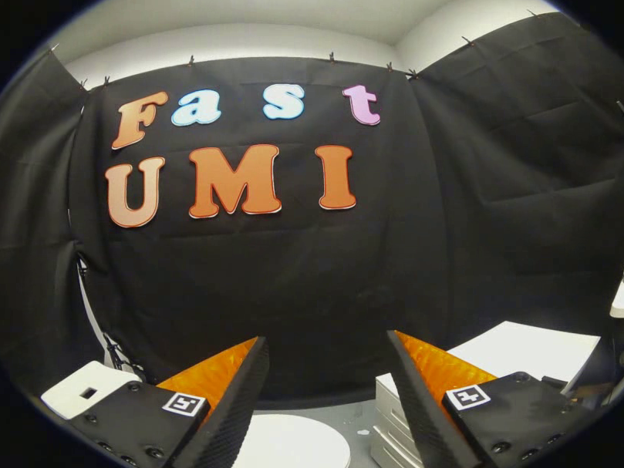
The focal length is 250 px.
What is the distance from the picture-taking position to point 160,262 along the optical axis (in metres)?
0.997

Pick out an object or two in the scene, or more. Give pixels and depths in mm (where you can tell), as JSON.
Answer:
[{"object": "toilet lid", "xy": [286, 455]}, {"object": "grey floor", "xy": [361, 420]}, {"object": "black cloth wall", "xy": [257, 281], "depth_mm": 1067}]

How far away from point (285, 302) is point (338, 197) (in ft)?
1.947

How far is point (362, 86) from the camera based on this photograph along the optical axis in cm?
108.9

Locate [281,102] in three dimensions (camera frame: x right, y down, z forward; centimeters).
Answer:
(-15.2, -71.9, 102.1)

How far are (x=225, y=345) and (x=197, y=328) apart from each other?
0.175 meters

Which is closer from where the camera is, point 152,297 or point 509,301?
point 509,301

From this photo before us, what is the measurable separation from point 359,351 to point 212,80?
1800mm

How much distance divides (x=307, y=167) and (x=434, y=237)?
2.365ft

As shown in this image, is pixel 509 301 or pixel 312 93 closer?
pixel 509 301

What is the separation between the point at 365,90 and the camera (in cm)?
109.0

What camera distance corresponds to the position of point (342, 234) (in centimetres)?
110.1

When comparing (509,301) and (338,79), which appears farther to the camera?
(338,79)

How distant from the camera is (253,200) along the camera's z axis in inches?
40.65

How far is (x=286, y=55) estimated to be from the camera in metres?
1.087

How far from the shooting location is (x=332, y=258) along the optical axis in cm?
110.1

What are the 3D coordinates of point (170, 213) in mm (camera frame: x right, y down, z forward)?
(-633, -101, 980)

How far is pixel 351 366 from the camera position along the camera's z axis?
1.179 meters
